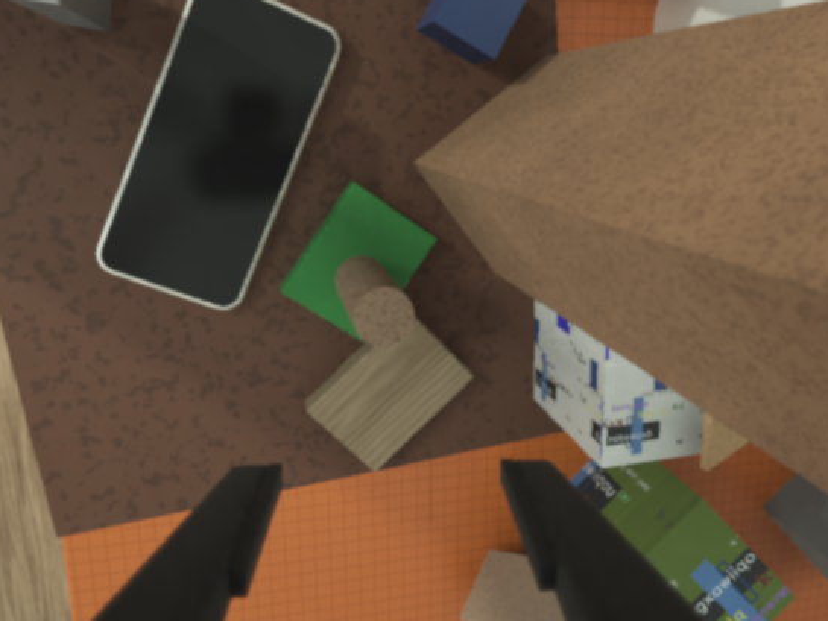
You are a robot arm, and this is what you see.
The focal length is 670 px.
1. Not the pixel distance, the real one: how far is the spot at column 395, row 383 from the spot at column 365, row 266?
2.8 inches
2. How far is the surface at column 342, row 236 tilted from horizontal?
0°
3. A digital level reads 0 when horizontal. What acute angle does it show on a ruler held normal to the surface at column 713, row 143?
0°
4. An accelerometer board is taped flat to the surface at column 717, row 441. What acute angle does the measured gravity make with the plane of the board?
64°
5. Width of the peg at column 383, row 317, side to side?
1.0 inches
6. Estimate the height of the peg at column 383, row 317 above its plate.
2.5 inches
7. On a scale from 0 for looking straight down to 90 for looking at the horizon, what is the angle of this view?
21°
